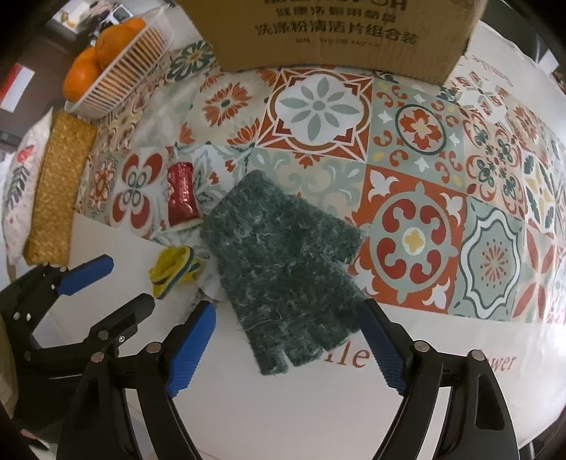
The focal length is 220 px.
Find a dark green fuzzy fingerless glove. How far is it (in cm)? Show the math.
Location: (287, 269)
Endpoints: (227, 300), (351, 224)
Size in pixels = √((351 − 227)² + (300 − 224)²) = 145 px
Actual size ≈ 9.4 cm
Distance = focal length × actual size ÷ size in pixels = 220 × 9.4 ÷ 145 = 14.3 cm
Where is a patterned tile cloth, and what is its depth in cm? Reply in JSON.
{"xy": [417, 198], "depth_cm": 14.3}
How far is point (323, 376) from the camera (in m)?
0.15
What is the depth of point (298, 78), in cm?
16.4
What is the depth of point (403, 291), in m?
0.14
